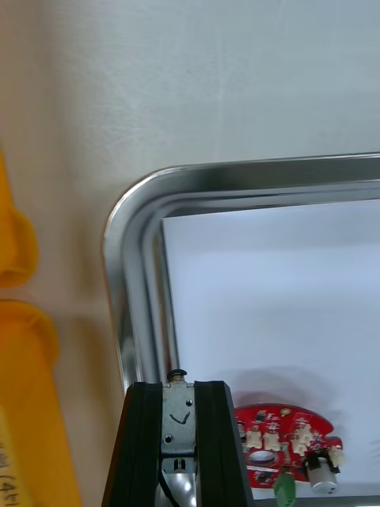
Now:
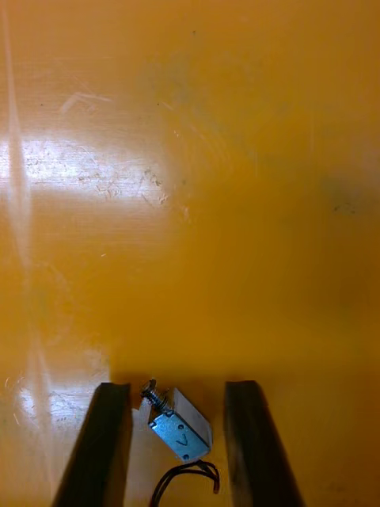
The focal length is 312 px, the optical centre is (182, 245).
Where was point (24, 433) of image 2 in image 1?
out of view
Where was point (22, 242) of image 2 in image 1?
out of view
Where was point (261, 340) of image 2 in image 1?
out of view
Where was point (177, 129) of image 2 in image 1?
out of view
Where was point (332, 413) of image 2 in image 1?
out of view
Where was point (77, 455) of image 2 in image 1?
on the gripper
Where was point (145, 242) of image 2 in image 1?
out of view
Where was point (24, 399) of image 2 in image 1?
out of view
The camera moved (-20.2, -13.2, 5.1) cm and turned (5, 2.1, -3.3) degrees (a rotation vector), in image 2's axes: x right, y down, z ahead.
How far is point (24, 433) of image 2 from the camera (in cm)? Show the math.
Same point in image 1: out of view, so can't triangulate
Estimated depth: about 11.0 cm
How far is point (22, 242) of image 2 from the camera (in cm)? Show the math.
Same point in image 1: out of view, so can't triangulate
Estimated depth: about 9.6 cm
